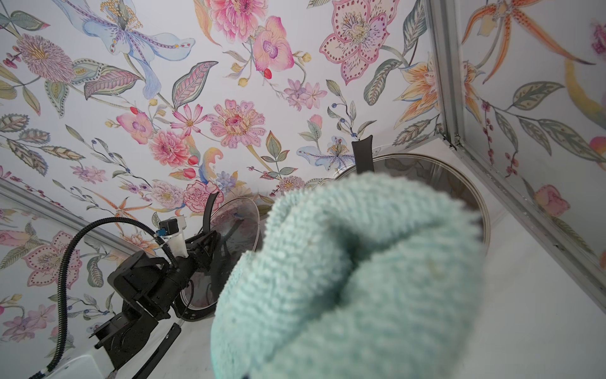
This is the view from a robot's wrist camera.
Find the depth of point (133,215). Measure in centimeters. 76.3
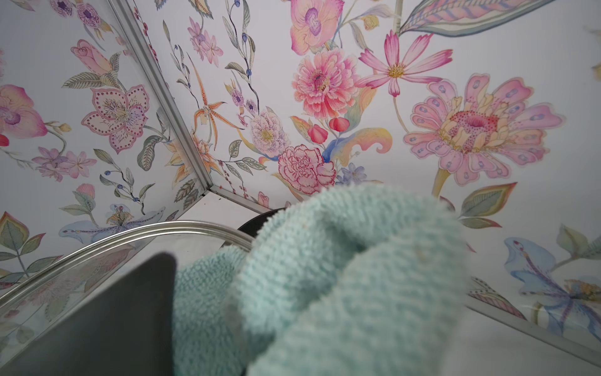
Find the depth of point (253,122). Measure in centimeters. 49.4
